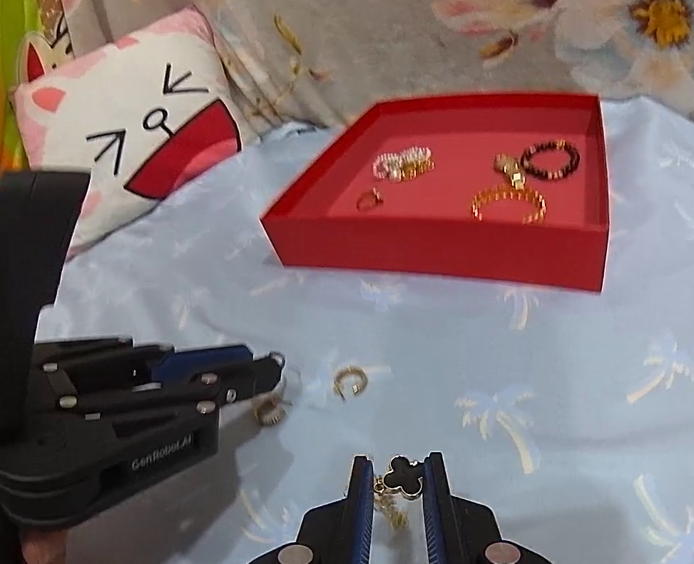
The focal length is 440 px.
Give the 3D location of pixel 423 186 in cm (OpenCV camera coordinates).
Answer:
(6.7, -8.8, 39.2)

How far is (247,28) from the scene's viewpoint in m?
0.595

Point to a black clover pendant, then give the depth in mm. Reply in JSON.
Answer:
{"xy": [404, 474], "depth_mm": 119}

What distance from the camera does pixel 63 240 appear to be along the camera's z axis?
4.16 inches

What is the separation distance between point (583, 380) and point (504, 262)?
9.3 centimetres

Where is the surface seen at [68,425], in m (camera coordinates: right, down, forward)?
(-0.085, 0.038, 0.108)

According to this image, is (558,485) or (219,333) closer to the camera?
(558,485)

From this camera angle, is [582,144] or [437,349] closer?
[437,349]

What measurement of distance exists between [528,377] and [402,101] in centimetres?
36.3

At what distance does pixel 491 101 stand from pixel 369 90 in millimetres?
222

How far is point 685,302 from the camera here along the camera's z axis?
21.2 centimetres

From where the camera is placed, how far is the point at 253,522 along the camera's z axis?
17.6 cm

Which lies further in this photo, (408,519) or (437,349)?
(437,349)

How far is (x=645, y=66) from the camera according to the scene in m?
0.367

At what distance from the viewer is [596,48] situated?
0.389 meters

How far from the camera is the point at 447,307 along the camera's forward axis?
10.41 inches

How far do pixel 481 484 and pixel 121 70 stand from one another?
2.316 feet

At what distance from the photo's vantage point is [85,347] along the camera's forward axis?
17.7cm
